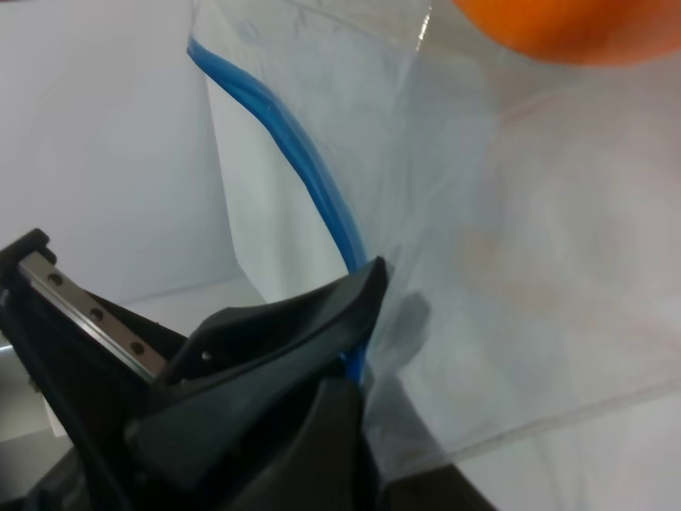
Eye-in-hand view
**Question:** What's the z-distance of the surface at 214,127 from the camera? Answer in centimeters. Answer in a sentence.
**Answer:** Relative to the camera, the surface at 214,127 sits at a depth of 68cm.

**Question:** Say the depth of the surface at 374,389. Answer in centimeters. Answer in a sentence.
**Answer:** The surface at 374,389 has a depth from the camera of 11cm.

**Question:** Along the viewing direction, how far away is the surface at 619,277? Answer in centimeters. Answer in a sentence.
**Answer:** The surface at 619,277 appears at a camera distance of 19cm.

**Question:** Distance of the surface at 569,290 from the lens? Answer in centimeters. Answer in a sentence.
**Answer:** The surface at 569,290 has a depth from the camera of 21cm.

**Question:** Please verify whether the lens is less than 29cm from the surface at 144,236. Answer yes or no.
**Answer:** no

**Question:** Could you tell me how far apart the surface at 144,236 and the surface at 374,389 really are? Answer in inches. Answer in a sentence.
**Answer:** The 3D distance between the surface at 144,236 and the surface at 374,389 comes to 26in.

